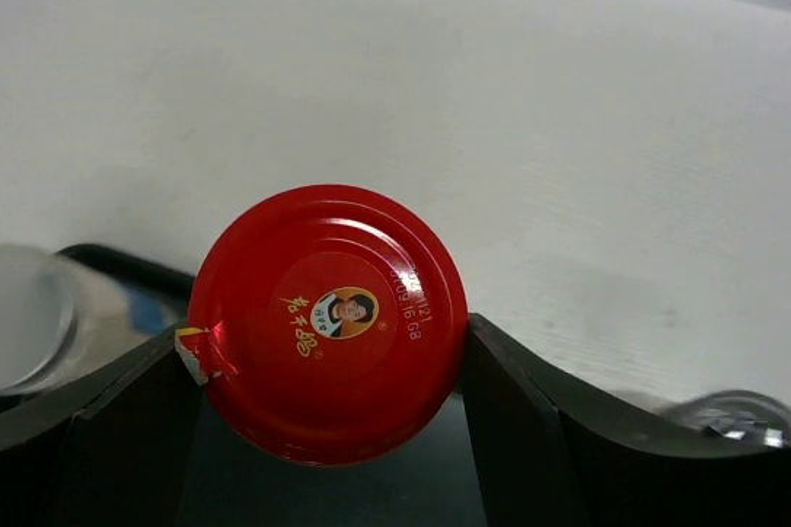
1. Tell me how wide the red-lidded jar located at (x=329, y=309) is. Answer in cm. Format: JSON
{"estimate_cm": 6.5}
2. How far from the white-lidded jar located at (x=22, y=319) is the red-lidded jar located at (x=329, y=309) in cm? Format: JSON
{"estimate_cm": 15.3}
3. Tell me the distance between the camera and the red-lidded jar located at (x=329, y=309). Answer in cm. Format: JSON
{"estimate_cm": 13.4}
